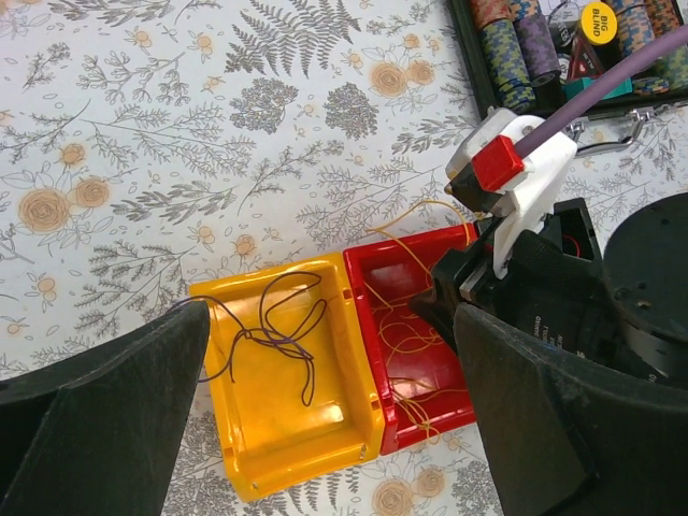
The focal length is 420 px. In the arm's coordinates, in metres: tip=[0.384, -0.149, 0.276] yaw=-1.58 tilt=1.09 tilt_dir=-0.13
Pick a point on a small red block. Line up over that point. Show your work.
Small red block: pixel (498, 163)
Going straight down, the gripper lands at: (271, 331)
Gap right in the image ≈ 0.076 m
Gap up in the image ≈ 0.068 m
Image right, in the arm's axes = (cos(yaw), sin(yaw)) = (cos(-1.58), sin(-1.58)) = (-0.009, -1.000)
Image up, in the arm's axes = (-sin(yaw), cos(yaw)) = (1.000, -0.009)
Move = gap right × image right + gap up × image up = 0.076 × (-0.009, -1.000) + 0.068 × (1.000, -0.009) = (0.067, -0.077) m
New position = tip + move = (0.384, -0.149) + (0.067, -0.077) = (0.451, -0.226) m
Length of the move = √(0.067² + (-0.077)²) = 0.102 m
Lined up already (within 0.02 m)? 0.102 ≥ 0.02, so no
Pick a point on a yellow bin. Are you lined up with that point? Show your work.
Yellow bin: pixel (281, 443)
Going straight down, the gripper lands at: (271, 331)
Gap right in the image ≈ 0.013 m
Gap up in the image ≈ -0.098 m
Image right, in the arm's axes = (cos(yaw), sin(yaw)) = (cos(-1.58), sin(-1.58)) = (-0.009, -1.000)
Image up, in the arm's axes = (-sin(yaw), cos(yaw)) = (1.000, -0.009)
Move = gap right × image right + gap up × image up = 0.013 × (-0.009, -1.000) + (-0.098) × (1.000, -0.009) = (-0.098, -0.012) m
New position = tip + move = (0.384, -0.149) + (-0.098, -0.012) = (0.286, -0.161) m
Length of the move = √((-0.098)² + (-0.012)²) = 0.099 m
Lined up (within 0.02 m)? 0.099 ≥ 0.02, so no
